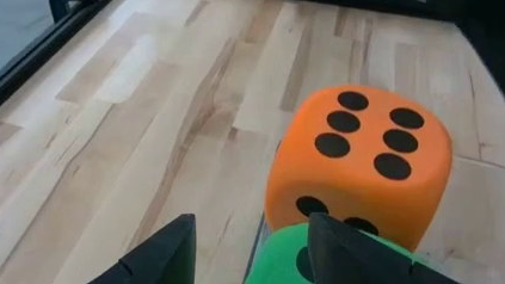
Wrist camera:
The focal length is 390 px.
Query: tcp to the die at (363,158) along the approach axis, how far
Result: 75 millimeters in the pointing direction.
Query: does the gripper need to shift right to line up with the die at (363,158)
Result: yes
